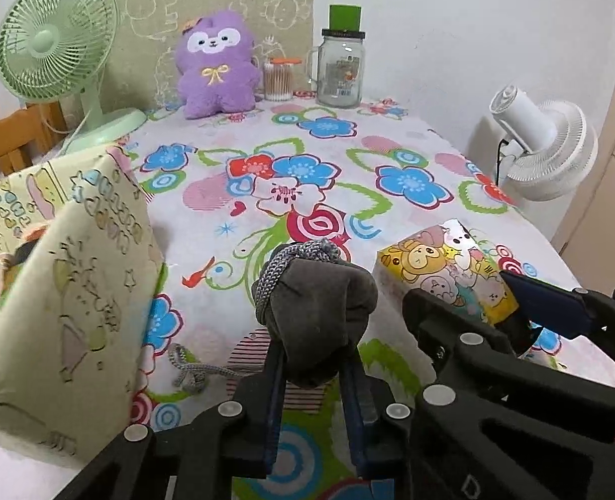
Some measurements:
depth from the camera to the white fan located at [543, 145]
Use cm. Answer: 53.3
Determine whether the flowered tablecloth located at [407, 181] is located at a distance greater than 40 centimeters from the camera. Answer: no
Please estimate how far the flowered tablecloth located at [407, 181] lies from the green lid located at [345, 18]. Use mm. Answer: 321
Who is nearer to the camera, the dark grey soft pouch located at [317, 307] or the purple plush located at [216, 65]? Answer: dark grey soft pouch
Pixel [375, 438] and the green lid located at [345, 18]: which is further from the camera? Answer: green lid located at [345, 18]
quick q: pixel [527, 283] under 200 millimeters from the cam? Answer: yes
